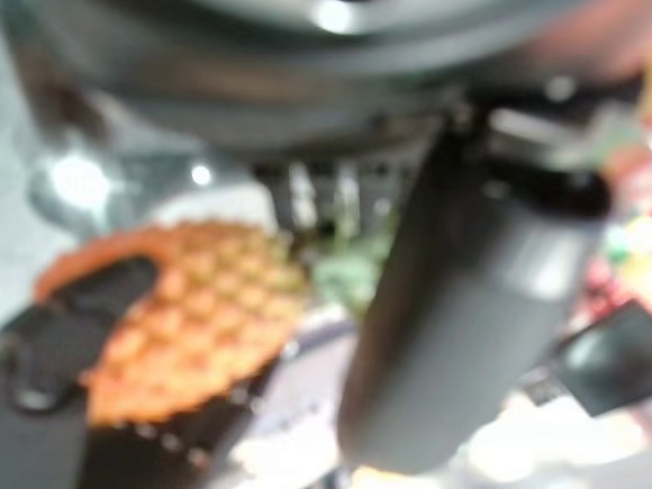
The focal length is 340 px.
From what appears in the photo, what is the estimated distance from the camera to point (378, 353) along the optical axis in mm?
69

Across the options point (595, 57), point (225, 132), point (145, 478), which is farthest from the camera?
point (145, 478)

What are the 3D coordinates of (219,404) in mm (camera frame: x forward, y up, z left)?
(149, -70, 47)

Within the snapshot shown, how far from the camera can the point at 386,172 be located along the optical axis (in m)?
0.12

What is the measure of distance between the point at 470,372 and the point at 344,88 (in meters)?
0.05

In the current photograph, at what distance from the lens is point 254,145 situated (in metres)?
0.07

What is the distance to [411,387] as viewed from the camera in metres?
0.07

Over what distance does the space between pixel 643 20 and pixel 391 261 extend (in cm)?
4.6

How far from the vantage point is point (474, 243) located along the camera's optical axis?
4.7 cm

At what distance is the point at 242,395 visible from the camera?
0.15m

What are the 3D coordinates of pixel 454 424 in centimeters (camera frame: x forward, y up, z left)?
(6.6, -3.7, -2.7)

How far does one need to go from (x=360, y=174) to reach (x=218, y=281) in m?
0.07

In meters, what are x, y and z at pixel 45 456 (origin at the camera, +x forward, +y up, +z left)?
(0.089, -0.055, 0.073)

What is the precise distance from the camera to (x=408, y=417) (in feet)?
0.23

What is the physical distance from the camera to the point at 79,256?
120 millimetres

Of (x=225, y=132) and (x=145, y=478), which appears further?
(x=145, y=478)

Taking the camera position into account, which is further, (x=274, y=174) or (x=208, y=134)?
(x=274, y=174)

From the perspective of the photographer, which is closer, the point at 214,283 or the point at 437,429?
the point at 437,429

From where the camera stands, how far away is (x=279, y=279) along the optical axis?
158 millimetres

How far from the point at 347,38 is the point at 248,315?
0.12m

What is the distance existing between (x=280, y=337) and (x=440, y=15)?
142mm

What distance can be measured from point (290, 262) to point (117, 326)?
0.07 metres

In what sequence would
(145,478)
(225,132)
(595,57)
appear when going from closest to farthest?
(595,57) < (225,132) < (145,478)
